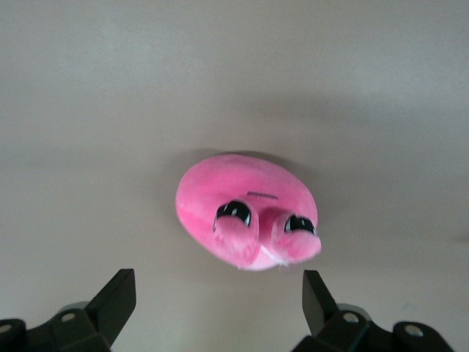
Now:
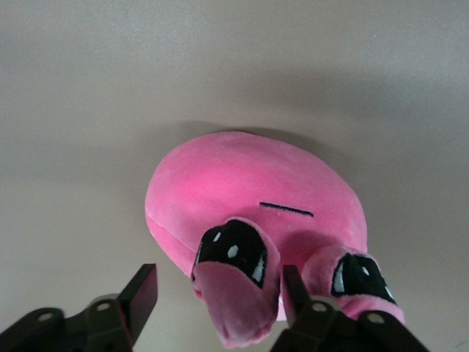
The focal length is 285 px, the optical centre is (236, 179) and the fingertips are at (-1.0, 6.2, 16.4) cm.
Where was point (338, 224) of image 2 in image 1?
[292, 203]
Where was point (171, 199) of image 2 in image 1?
[195, 194]
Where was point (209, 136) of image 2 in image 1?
[215, 157]
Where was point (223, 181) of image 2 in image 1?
[226, 182]
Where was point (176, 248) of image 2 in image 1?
[199, 225]
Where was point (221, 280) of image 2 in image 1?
[229, 223]
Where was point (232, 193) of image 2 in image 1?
[232, 188]
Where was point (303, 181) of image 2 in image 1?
[271, 180]
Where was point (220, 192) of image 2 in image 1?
[225, 188]
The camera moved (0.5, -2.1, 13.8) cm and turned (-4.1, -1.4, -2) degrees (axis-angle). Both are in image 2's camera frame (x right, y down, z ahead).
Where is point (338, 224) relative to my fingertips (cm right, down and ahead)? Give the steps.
Same point in image 1: (292, 203)
Lens distortion: small
With the camera's turn undone = (292, 203) rotated by (4.1, 1.4, 2) degrees = (299, 185)
Parallax in x = 299 - 338 = -39 px
Pixels from centre = 299 - 236 = 63 px
Depth = (focal length * move right - pixels from centre * move ahead) / parallax = (285 * 0.5 - 63 * 13.8) / (-39) = (142.5 - 869.4) / (-39) = -726.9 / (-39) = 18.6 cm
Right of the camera = (x - centre x) * depth / focal length = (338 - 236) * 18.6 / 285 = 6.7 cm
Down from the camera = (y - centre y) * depth / focal length = (224 - 179) * 18.6 / 285 = 2.9 cm
Offset = (right, down, depth) - fingertips = (6.7, 2.9, 18.6) - (-1.0, 6.2, 16.4) = (7.7, -3.3, 2.2) cm
Between the fingers? no
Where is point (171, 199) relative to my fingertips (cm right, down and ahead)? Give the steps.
Same point in image 1: (195, 194)
Lens distortion: small
With the camera's turn undone = (195, 194) rotated by (4.1, 1.4, 2) degrees = (202, 172)
Parallax in x = 202 - 171 = 31 px
Pixels from centre = 202 - 236 = -34 px
Depth = (focal length * move right - pixels from centre * move ahead) / parallax = (285 * 0.5 - (-34) * 13.8) / 31 = (142.5 - (-469.2)) / 31 = 611.7 / 31 = 19.7 cm
Right of the camera = (x - centre x) * depth / focal length = (171 - 236) * 19.7 / 285 = -4.5 cm
Down from the camera = (y - centre y) * depth / focal length = (199 - 179) * 19.7 / 285 = 1.4 cm
Offset = (right, down, depth) - fingertips = (-4.5, 1.4, 19.7) - (-1.0, 6.2, 16.4) = (-3.5, -4.8, 3.3) cm
Between the fingers? no
